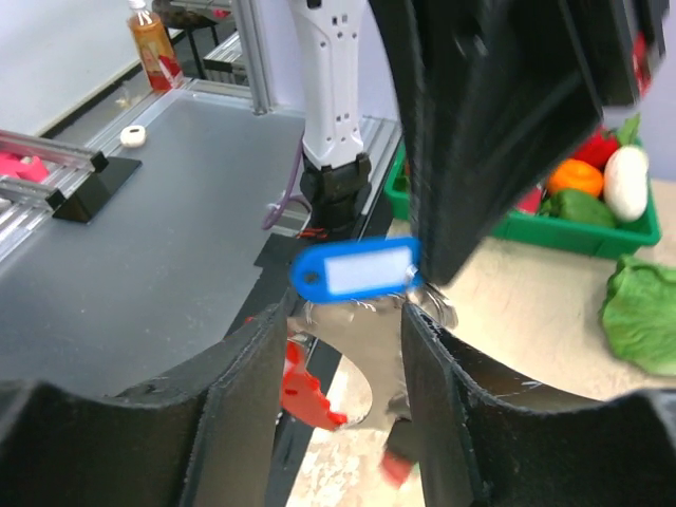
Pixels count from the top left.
- Which wording, farther from or closer to, turns 'the blue plastic key tag at (370, 268) is ___ the lens than the green lettuce leaf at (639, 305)' into an incorrect statement? Format: JSON
- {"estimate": "farther from"}
- Someone says the blue plastic key tag at (370, 268) is farther from the camera than the green lettuce leaf. Are they right? Format: JSON
- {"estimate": "no"}
- To set a block down between the green lettuce leaf and the blue plastic key tag at (370, 268) in the image, which side of the blue plastic key tag at (370, 268) should it go on, left or right? Format: JSON
- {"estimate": "right"}
- To slide the green lettuce leaf horizontally in the image until it touches the blue plastic key tag at (370, 268), which way does the green lettuce leaf move, left or right? Format: JSON
- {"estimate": "left"}
